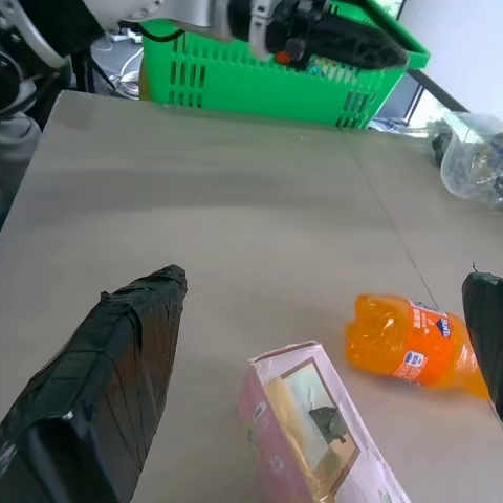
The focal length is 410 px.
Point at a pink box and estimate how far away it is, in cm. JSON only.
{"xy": [318, 455], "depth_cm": 21.3}
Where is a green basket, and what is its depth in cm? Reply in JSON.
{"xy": [198, 72], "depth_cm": 54.8}
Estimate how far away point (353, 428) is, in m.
0.23
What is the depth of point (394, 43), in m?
0.32
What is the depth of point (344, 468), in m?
0.21
